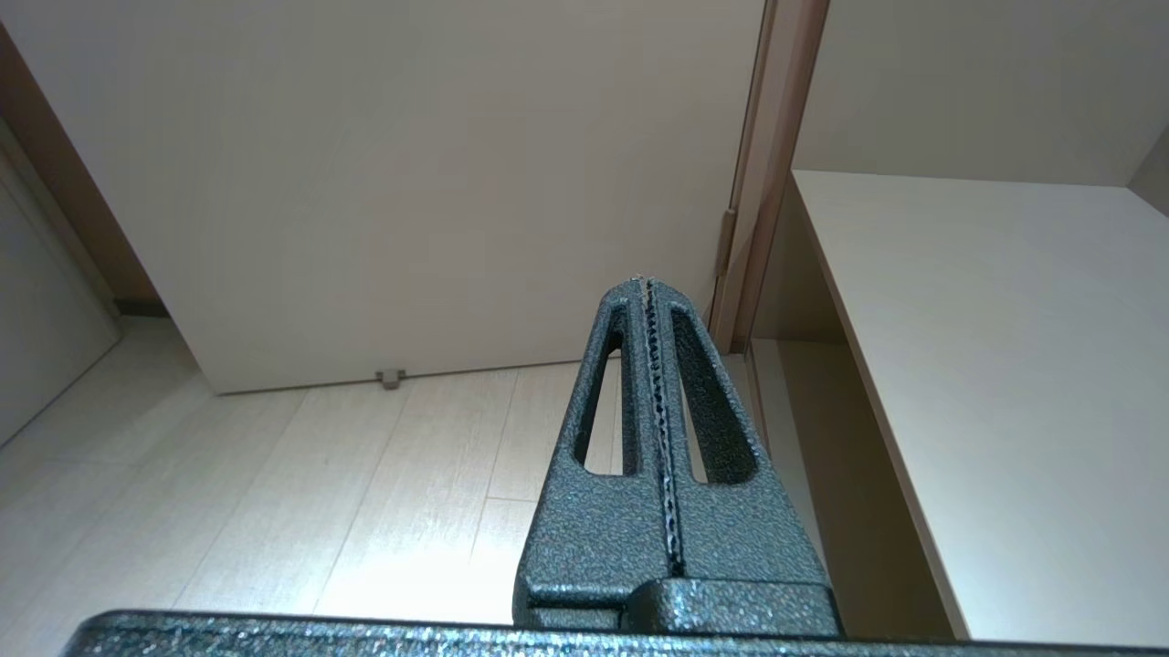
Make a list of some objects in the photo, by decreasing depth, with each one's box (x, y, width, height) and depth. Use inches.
1. white door: [0, 154, 118, 290]; 39.2 in
2. white door: [0, 0, 764, 391]; 31.2 in

